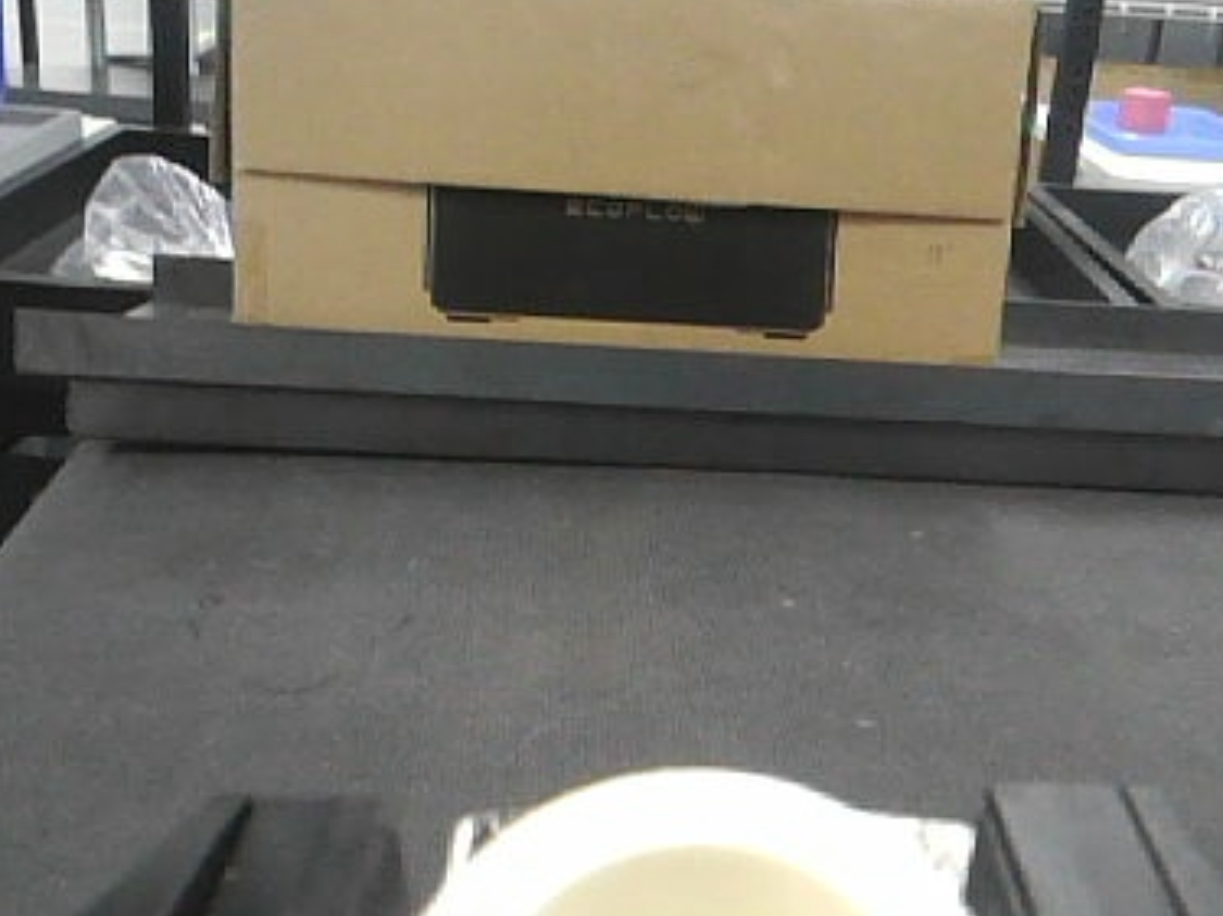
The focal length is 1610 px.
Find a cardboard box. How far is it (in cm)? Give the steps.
Position in the image: (533, 148)
Endpoints: (235, 128), (1020, 177)
Size in the image = √((1020 − 235)² + (177 − 128)²) = 787 px
Real size ≈ 44.6 cm
Distance = focal length × real size ÷ size in the image = 1610 × 44.6 ÷ 787 = 91.2 cm
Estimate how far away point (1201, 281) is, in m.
1.565
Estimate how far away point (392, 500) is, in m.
0.897
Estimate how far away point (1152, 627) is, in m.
0.828
